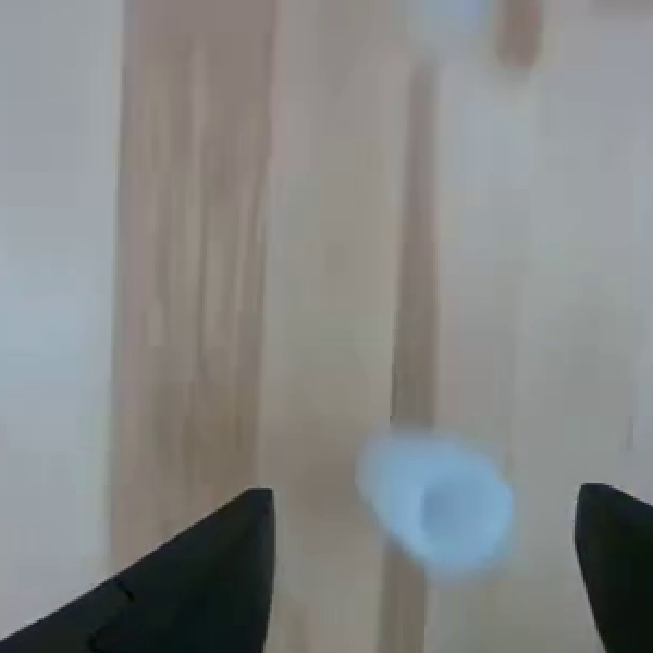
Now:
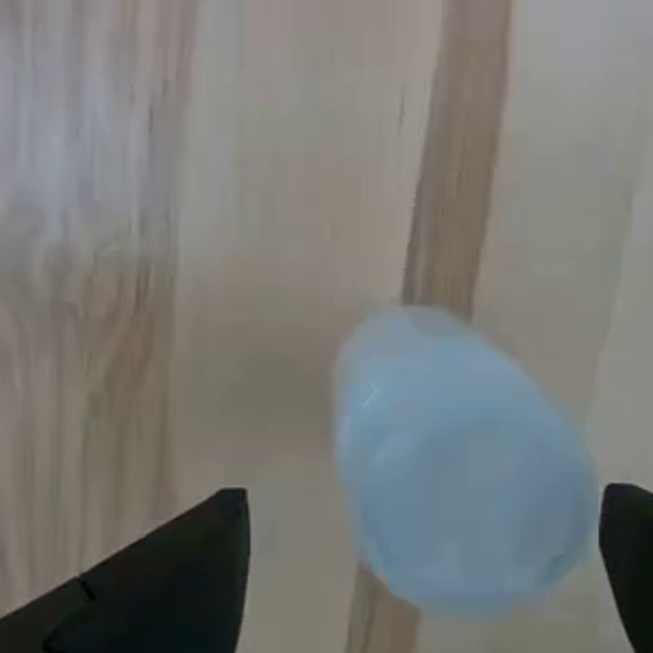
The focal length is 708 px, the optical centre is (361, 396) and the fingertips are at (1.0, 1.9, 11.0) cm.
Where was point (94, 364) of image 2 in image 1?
[209, 480]
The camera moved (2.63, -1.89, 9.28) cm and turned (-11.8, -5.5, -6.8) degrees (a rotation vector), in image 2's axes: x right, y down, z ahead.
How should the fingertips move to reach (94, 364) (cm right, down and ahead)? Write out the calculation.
Same point in image 1: (209, 480)
Lens distortion: small
Without the rotation = (209, 480) rotated by (11.8, 5.5, 6.8) degrees = (279, 319)
Disparity in x = 279 - 94 = 185 px
Pixels from centre = 279 - 361 = -82 px
Depth = (focal length × move right - pixels from centre × move ahead) / disparity = (708 × 2.63 - (-82) × 9.28) / 185 = (1862.04 - (-760.96)) / 185 = 2623 / 185 = 14.2 cm
Right of the camera = (x - centre x) × depth / focal length = (94 - 361) × 14.2 / 708 = -5.4 cm
Down from the camera = (y - centre y) × depth / focal length = (364 - 396) × 14.2 / 708 = -0.6 cm
From the fingertips = (right, down, depth) - fingertips = (-5.4, -0.6, 14.2) - (1.0, 1.9, 11.0) = (-6.4, -2.5, 3.2) cm
Between the fingers? no
